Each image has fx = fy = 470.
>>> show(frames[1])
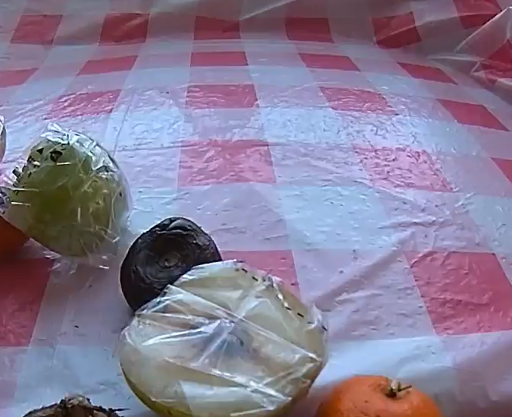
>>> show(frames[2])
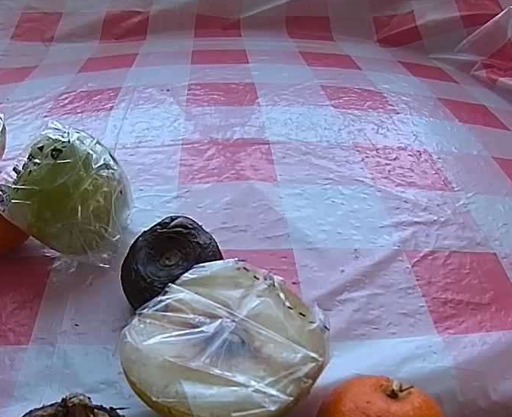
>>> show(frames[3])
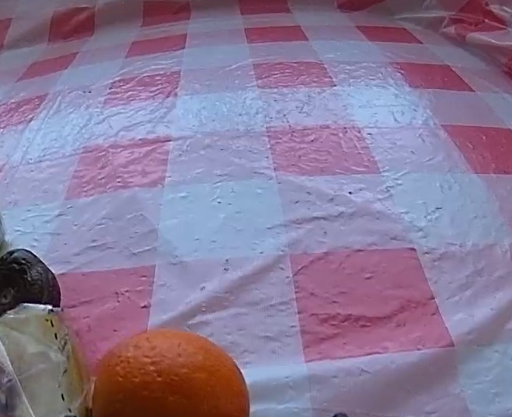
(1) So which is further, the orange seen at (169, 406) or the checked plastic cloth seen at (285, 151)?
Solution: The checked plastic cloth.
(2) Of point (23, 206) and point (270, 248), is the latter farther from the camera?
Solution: No.
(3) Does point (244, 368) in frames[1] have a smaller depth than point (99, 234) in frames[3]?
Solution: Yes.
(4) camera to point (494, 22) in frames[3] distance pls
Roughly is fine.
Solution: 39 cm.
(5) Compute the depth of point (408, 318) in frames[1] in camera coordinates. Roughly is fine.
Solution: 19 cm.
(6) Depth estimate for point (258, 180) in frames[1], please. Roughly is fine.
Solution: 27 cm.
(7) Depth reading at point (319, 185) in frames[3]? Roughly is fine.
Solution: 24 cm.
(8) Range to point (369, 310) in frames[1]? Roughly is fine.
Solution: 19 cm.
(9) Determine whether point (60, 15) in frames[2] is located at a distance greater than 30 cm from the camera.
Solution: Yes.
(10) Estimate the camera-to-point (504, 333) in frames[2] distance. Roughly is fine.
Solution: 18 cm.
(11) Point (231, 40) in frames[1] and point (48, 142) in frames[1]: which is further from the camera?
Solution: Point (231, 40) in frames[1].
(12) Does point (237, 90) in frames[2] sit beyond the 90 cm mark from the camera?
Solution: No.
